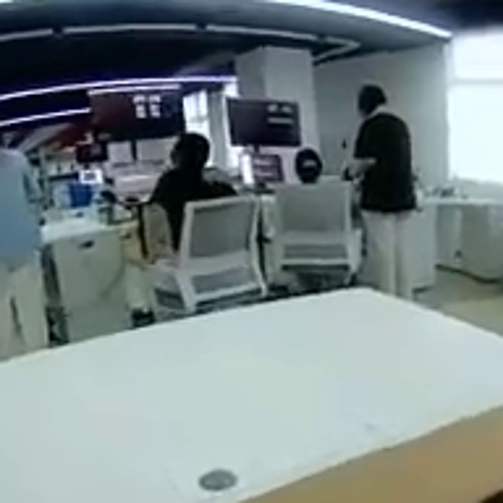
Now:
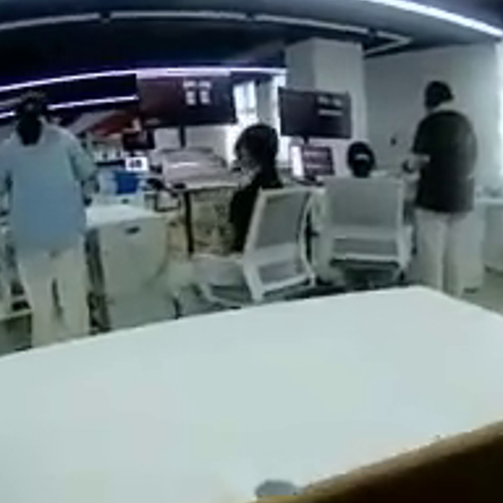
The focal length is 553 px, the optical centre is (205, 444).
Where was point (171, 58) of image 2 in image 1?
[123, 72]
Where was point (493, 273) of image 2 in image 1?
[446, 271]
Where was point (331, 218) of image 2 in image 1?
[282, 225]
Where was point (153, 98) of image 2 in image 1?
[104, 112]
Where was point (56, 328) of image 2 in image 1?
[16, 343]
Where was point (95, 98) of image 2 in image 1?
[49, 111]
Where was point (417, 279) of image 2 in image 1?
[368, 280]
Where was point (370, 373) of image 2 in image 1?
[307, 372]
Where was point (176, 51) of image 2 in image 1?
[128, 64]
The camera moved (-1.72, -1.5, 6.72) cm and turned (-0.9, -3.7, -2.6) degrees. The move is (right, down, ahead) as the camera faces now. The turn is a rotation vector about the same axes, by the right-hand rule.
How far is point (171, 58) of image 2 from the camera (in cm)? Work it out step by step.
Match in image 1: (123, 72)
Lens distortion: too large to triangulate
Depth by eye ≈ 520.4 cm
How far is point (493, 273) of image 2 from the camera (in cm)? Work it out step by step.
Match in image 1: (446, 271)
Lens distortion: too large to triangulate
Depth by eye ≈ 414.6 cm
